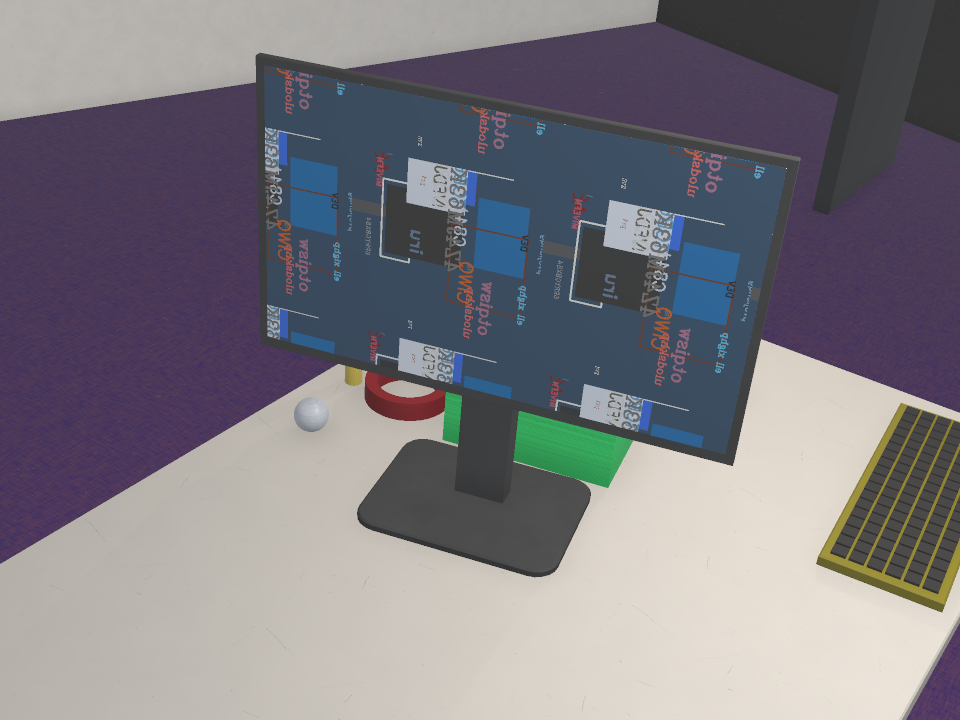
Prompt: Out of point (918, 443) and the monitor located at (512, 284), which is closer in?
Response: The monitor located at (512, 284).

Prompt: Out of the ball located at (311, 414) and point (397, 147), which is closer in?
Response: Point (397, 147).

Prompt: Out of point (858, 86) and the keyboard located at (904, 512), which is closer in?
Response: The keyboard located at (904, 512).

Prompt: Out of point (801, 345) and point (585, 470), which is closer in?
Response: Point (585, 470).

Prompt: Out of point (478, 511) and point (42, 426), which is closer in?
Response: Point (478, 511).

